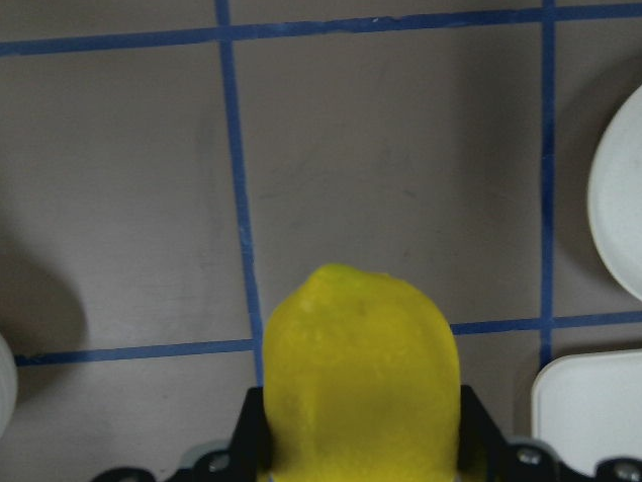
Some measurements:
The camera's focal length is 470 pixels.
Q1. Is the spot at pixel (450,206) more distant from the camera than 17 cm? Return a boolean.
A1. true

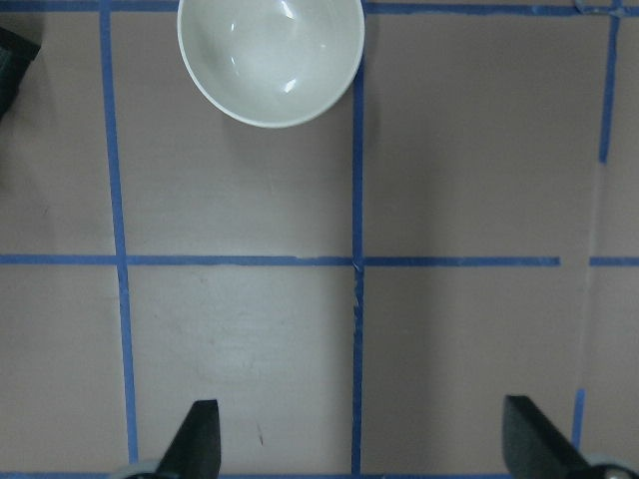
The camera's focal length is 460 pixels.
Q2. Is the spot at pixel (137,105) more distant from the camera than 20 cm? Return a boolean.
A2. true

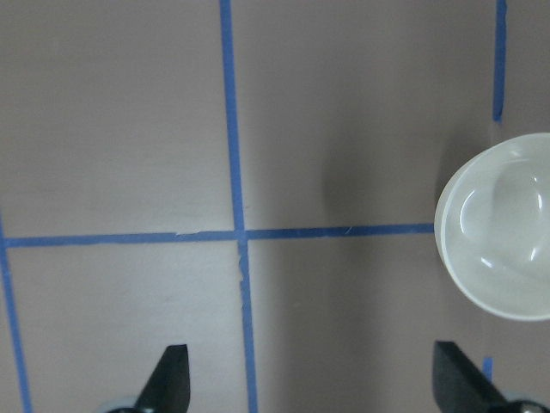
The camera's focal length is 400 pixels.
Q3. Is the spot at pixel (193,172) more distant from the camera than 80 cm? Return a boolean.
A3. false

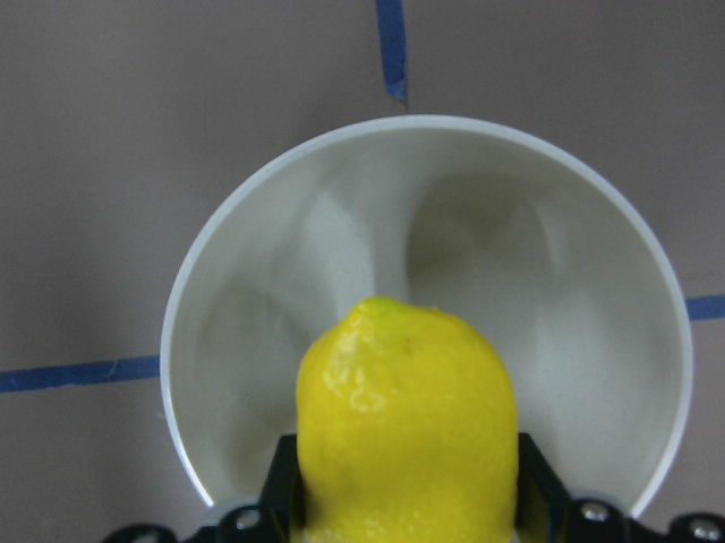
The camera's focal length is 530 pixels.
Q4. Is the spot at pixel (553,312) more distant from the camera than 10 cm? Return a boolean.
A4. true

